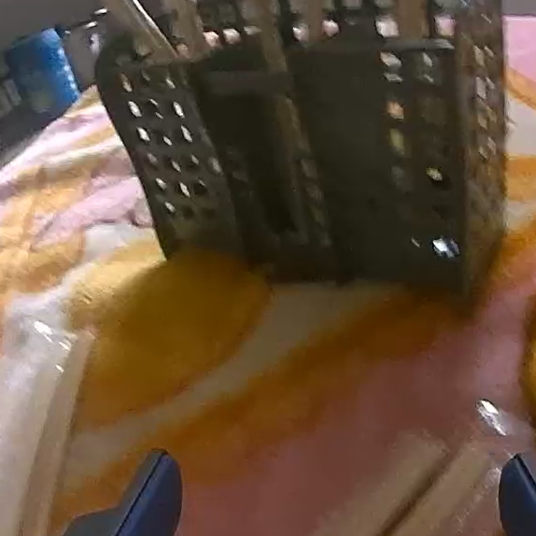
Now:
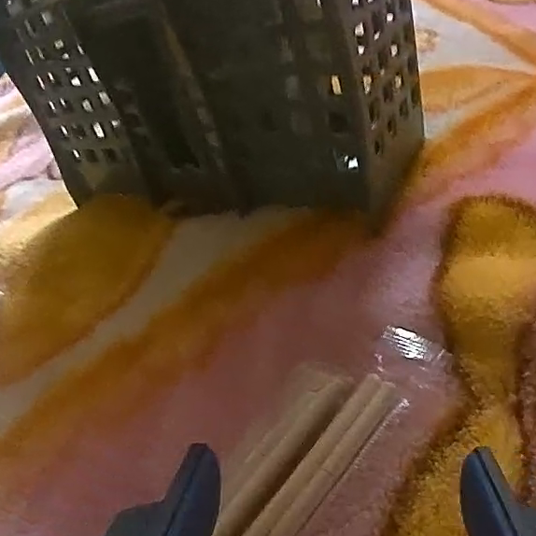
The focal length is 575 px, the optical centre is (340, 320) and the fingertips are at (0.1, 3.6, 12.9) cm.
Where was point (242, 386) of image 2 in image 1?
[347, 450]
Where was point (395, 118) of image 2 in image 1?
[488, 209]
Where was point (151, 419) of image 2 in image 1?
[256, 476]
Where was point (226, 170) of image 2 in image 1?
[330, 245]
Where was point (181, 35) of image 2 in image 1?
[303, 116]
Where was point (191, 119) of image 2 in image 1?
[300, 193]
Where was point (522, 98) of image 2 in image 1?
out of view
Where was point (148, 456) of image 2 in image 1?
[254, 510]
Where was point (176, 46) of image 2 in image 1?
[296, 125]
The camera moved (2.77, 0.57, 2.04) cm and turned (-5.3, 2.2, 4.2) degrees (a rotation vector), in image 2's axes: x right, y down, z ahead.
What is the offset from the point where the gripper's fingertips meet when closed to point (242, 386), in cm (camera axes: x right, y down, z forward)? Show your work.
Match in image 1: (347, 450)
Lens distortion: small
With the camera's turn undone = (347, 450) rotated by (5.3, -2.2, -4.2) degrees = (332, 395)
Shift in x = 332 − 242 = 90 px
Pixels from centre = 332 − 340 = -8 px
Depth = (focal length × move right − pixels from centre × move ahead) ÷ shift = (575 × 2.77 − (-8) × 2.04) ÷ 90 = (1592.75 − (-16.32)) ÷ 90 = 1609.07 ÷ 90 = 17.9 cm
Right of the camera = (x − centre x) × depth ÷ focal length = (242 − 340) × 17.9 ÷ 575 = -3.1 cm
Down from the camera = (y − centre y) × depth ÷ focal length = (386 − 320) × 17.9 ÷ 575 = 2.1 cm
Offset = (right, down, depth) − fingertips = (-3.1, 2.1, 17.9) − (0.1, 3.6, 12.9) = (-3.2, -1.5, 5.0) cm
Between the fingers? no
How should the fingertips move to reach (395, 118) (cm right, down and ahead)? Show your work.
Match in image 1: (488, 209)
Lens distortion: small
With the camera's turn undone = (488, 209) rotated by (5.3, -2.2, -4.2) degrees = (457, 144)
Shift in x = 457 − 395 = 62 px
Pixels from centre = 457 − 340 = 117 px
Depth = (focal length × move right − pixels from centre × move ahead) ÷ shift = (575 × 2.77 − 117 × 2.04) ÷ 62 = (1592.75 − 238.68) ÷ 62 = 1354.07 ÷ 62 = 21.8 cm
Right of the camera ≈ 2.2 cm
Down from the camera ≈ -8.0 cm
Offset = (right, down, depth) − fingertips = (2.2, -8.0, 21.8) − (0.1, 3.6, 12.9) = (2.1, -11.6, 8.9) cm
Between the fingers? no
